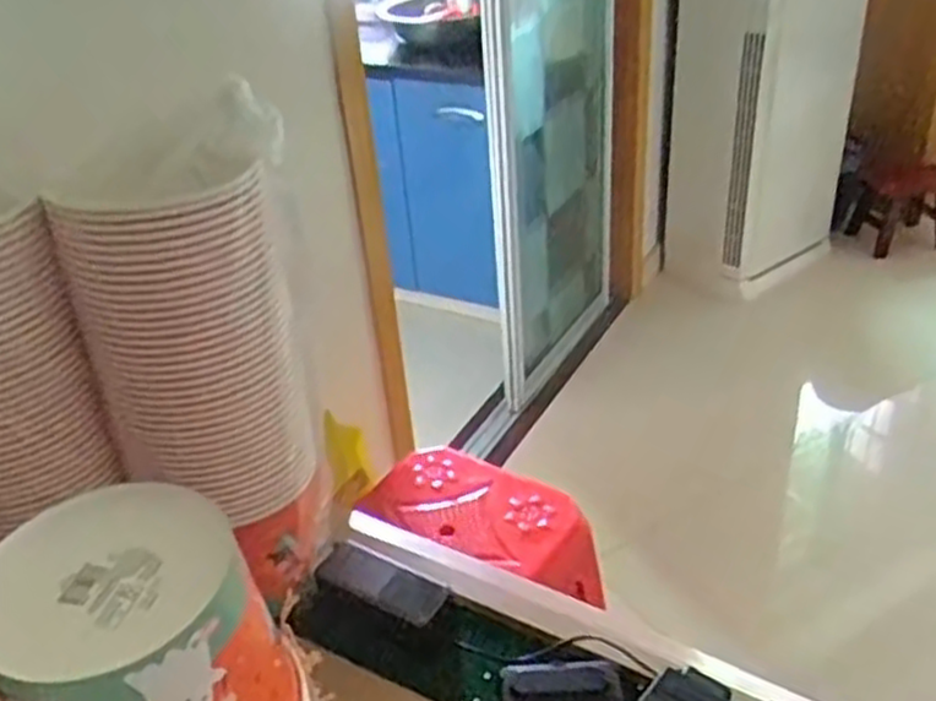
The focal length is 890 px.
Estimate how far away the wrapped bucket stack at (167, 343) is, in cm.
76.0
